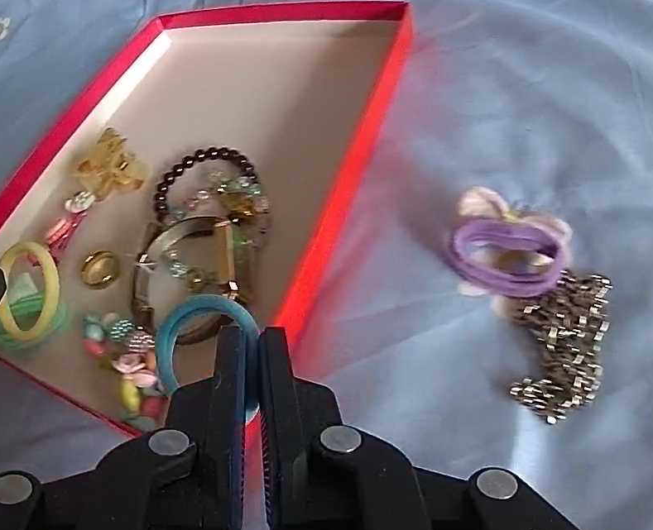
From this vantage point, how far off is the point at (292, 34)? No need to be exact. roughly 34 cm
distance from camera to the point at (357, 112)? No need to be exact. roughly 28 cm
what depth is the point at (536, 45) at
No need to be exact. roughly 27 cm
I'd like the distance from the camera to the point at (133, 189). No need to be exact. roughly 29 cm
Guess how far the point at (592, 202) is from the lens. No need to be exact. roughly 21 cm
Give me the direct distance from the point at (133, 189) to the point at (74, 452). No need to be exact. roughly 16 cm
I'd like to know which is nearer the camera: the point at (208, 147) or the point at (74, 452). the point at (74, 452)
